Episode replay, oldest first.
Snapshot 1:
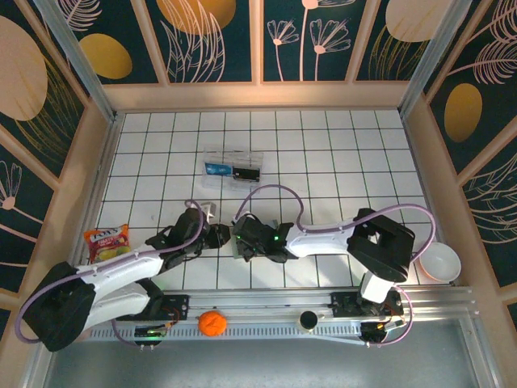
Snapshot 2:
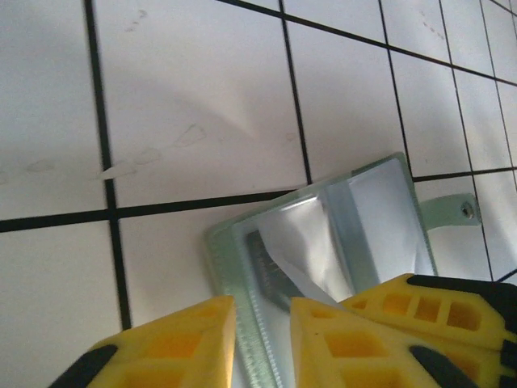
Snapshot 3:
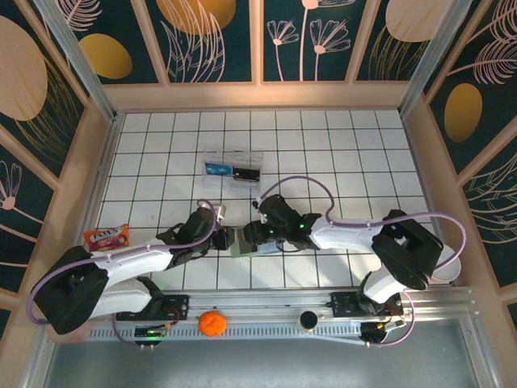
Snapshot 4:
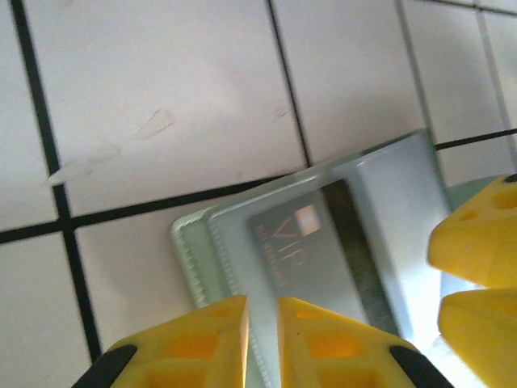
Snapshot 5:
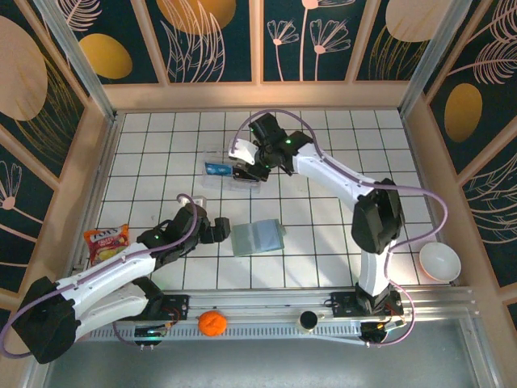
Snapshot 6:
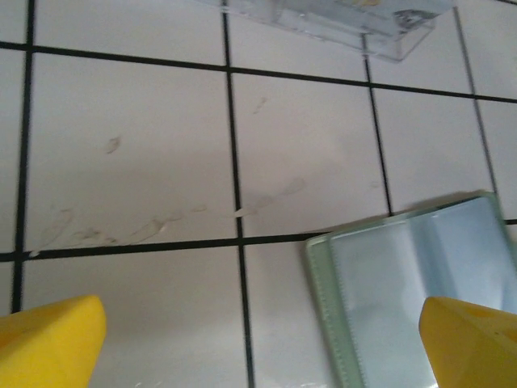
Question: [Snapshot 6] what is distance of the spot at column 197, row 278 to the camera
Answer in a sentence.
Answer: As far as I can tell, the spot at column 197, row 278 is 158 mm from the camera.

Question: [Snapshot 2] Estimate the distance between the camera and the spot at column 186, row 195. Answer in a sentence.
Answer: The range from the camera to the spot at column 186, row 195 is 133 mm.

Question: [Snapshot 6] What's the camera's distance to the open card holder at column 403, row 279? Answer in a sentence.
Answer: Looking through the camera, the open card holder at column 403, row 279 is about 184 mm away.

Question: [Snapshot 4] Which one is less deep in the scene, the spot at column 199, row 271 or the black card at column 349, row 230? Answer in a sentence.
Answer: Between the spot at column 199, row 271 and the black card at column 349, row 230, the one more in the foreground is the spot at column 199, row 271.

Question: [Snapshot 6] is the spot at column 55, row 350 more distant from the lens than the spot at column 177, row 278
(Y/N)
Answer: N

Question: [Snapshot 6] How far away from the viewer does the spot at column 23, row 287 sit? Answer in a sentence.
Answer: Looking through the camera, the spot at column 23, row 287 is about 135 mm away.

